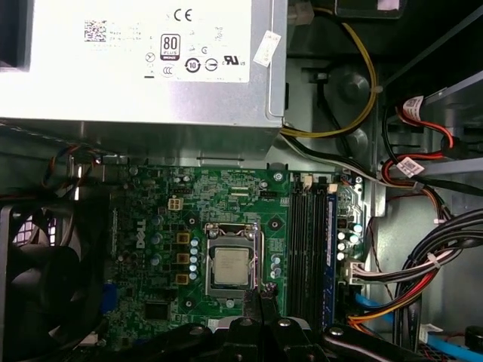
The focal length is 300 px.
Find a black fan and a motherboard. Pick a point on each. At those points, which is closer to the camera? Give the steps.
Black fan: at (54, 271), depth ≈ 16.7 cm
Motherboard: at (201, 235), depth ≈ 27.1 cm
Depths: 16.7 < 27.1
Closer: black fan
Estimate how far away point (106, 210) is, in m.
0.228
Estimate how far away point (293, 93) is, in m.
0.284
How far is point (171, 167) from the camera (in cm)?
27.5
